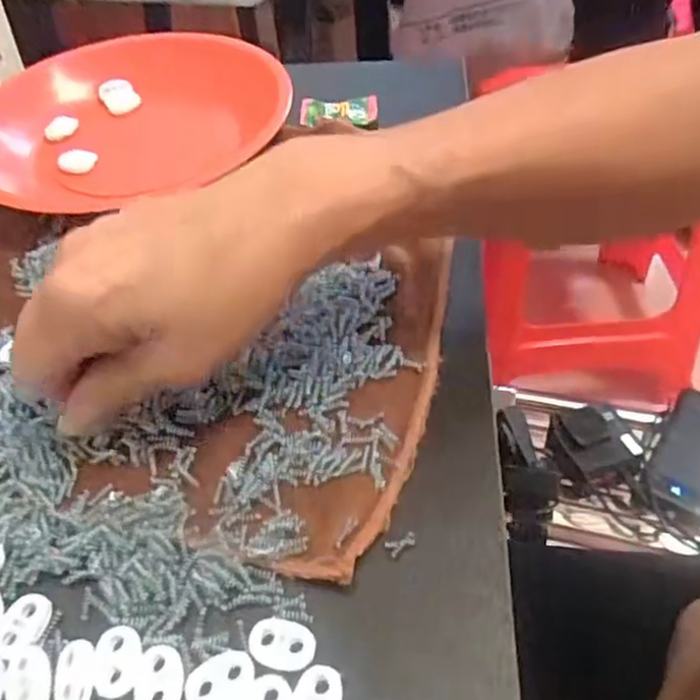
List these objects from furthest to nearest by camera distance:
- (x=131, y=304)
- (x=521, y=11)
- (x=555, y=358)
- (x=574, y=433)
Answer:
(x=521, y=11)
(x=555, y=358)
(x=574, y=433)
(x=131, y=304)

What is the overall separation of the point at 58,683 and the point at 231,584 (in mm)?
62

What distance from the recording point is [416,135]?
0.830ft

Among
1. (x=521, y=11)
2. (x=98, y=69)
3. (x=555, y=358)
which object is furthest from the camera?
(x=521, y=11)

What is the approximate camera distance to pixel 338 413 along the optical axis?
0.290m

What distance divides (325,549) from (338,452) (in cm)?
4.1

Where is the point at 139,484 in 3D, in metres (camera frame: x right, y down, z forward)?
(-0.083, 0.054, 0.274)

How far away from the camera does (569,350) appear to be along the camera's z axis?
1090 millimetres

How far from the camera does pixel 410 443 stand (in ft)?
0.916

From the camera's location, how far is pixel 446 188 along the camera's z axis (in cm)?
24.6

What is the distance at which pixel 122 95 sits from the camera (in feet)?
1.547

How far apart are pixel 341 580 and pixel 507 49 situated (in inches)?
51.85

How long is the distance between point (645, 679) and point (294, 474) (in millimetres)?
329

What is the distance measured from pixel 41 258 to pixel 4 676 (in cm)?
21.4

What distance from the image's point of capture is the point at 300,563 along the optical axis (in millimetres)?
247

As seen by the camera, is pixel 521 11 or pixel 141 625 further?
pixel 521 11

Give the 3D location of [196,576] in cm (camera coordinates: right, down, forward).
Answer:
(-5.5, 8.2, 24.9)

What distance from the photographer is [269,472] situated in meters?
0.273

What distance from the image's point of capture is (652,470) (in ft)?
2.357

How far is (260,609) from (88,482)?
9.0 centimetres

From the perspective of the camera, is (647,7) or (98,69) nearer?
(98,69)

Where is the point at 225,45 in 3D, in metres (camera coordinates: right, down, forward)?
(-0.085, -0.208, 0.470)

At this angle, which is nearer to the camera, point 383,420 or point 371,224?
point 371,224
